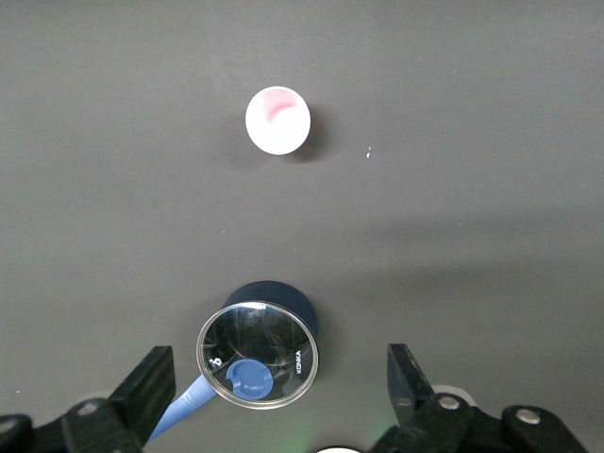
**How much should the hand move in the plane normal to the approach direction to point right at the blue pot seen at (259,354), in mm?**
Left by 52 mm, down by 134 mm.

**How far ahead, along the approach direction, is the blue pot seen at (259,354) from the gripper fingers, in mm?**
Approx. 319 mm.

